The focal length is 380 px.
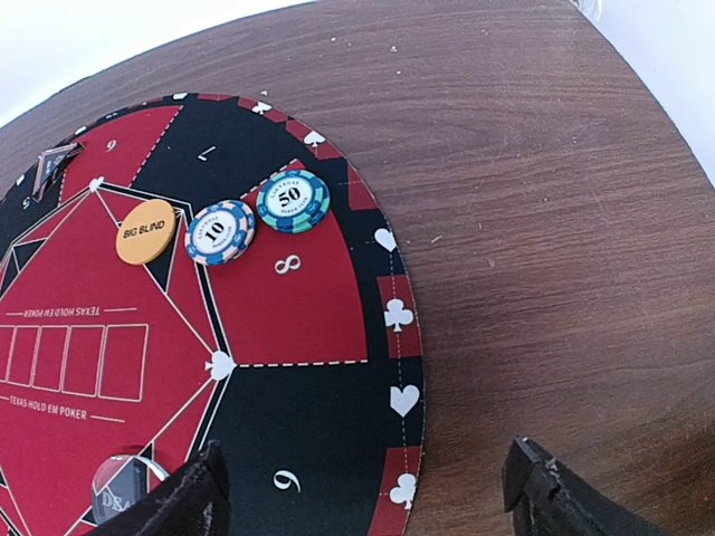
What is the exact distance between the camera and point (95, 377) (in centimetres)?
18.4

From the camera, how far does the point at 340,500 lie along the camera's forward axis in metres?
0.148

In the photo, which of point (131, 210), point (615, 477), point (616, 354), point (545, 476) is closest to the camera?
point (545, 476)

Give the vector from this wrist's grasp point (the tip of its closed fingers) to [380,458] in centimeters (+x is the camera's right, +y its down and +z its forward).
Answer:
(0.6, 3.2, 6.3)

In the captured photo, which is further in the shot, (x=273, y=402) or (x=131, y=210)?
(x=131, y=210)

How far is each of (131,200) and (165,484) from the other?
0.772 ft

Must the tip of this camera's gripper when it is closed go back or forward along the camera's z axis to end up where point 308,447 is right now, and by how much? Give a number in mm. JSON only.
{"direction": "forward", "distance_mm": 68}

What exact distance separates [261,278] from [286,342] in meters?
0.039

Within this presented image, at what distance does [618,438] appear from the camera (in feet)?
0.469

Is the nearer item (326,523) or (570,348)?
(326,523)

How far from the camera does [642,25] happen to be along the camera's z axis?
0.268 metres

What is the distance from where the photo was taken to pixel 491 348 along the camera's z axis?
172 millimetres

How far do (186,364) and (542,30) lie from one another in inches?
15.43

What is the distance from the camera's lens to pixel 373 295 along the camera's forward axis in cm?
18.8

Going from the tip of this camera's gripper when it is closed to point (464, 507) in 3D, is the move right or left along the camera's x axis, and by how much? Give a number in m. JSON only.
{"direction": "right", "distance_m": 0.044}

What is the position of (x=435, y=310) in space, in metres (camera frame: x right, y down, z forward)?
(0.036, 0.023, 0.184)

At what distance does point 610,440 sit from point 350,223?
0.586 ft

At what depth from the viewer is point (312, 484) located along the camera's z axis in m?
0.152

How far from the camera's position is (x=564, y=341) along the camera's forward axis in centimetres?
16.8

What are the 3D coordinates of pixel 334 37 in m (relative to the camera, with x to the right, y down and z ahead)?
(-0.025, -0.205, 0.300)

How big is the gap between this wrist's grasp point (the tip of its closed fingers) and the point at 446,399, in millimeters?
82

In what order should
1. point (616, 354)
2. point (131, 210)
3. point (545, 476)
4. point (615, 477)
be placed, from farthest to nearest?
point (131, 210)
point (616, 354)
point (615, 477)
point (545, 476)

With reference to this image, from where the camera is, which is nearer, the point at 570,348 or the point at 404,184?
the point at 570,348

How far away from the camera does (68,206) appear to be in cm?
25.1

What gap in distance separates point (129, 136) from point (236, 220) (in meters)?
0.172

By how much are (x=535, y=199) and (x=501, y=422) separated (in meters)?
0.127

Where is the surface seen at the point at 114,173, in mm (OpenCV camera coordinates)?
(-202, -74, 257)
